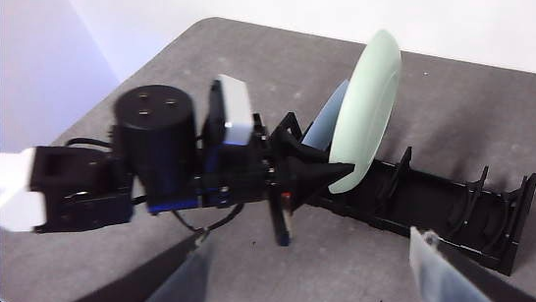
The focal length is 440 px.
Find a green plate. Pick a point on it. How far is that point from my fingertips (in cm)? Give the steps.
Where the fingertips would meet: pixel (319, 240), depth ~ 13.4 cm
Green plate: pixel (366, 112), depth ~ 47.1 cm
Ahead = object depth - fingertip depth = 47.1 - 13.4 = 33.7 cm
Right of the fingertips ~ 5.0 cm
Down from the fingertips ~ -7.1 cm
Distance = sqrt(ahead**2 + right**2 + down**2) = sqrt(33.7**2 + 5.0**2 + (-7.1)**2) = 34.8 cm
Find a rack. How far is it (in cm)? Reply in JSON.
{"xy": [441, 206], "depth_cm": 66.3}
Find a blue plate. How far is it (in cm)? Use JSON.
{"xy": [325, 122], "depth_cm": 61.9}
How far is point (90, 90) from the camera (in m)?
1.538
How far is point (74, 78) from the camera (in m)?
1.475
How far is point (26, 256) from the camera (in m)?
0.738
